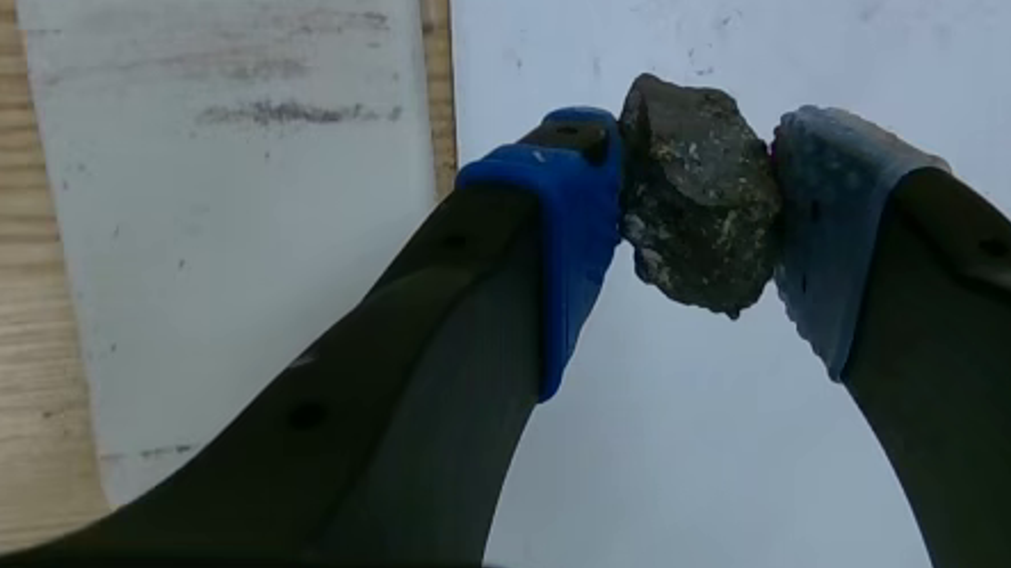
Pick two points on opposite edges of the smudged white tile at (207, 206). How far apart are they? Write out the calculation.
Physical size ≈ 6.5 cm
Edges: (61, 232), (432, 168)
Size in the image = √((432 − 61)² + (232 − 168)²) = 376 px
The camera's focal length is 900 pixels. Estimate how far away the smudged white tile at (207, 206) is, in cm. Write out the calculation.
Distance from the camera = focal length × physical size ÷ size in the image = 900 × 6.5 ÷ 376 = 15.6 cm
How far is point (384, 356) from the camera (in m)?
0.084
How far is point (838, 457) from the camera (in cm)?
19.9
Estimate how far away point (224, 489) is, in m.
0.069
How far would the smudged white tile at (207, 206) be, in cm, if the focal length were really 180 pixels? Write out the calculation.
Distance from the camera = focal length × physical size ÷ size in the image = 180 × 6.5 ÷ 376 = 3.1 cm
